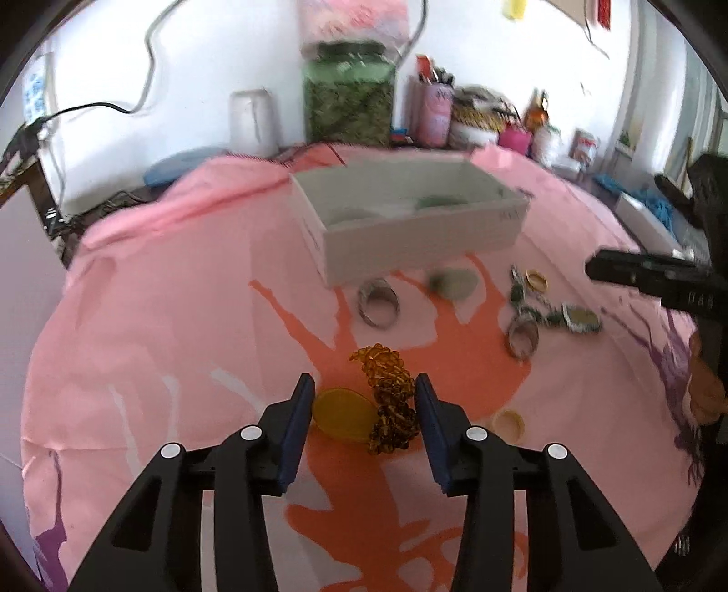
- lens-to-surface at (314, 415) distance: 115 mm
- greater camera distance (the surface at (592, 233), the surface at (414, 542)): the surface at (592, 233)
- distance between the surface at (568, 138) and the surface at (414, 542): 903 mm
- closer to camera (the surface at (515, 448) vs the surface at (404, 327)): the surface at (515, 448)
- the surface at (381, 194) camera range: 248 mm
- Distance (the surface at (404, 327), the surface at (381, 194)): 145 mm
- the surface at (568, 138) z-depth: 515 mm
